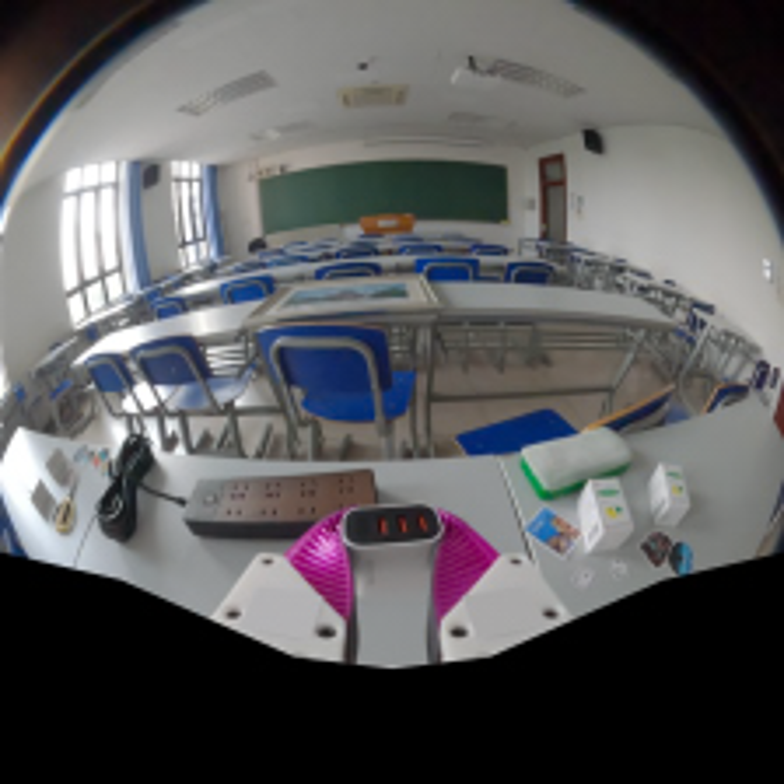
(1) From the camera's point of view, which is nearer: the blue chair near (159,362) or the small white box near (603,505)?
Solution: small white box
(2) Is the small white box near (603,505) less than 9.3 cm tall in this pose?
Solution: yes
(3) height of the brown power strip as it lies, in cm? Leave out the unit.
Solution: 3.4
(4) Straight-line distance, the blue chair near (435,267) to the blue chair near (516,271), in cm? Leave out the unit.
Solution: 50.3
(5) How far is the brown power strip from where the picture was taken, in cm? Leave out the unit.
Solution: 29.3
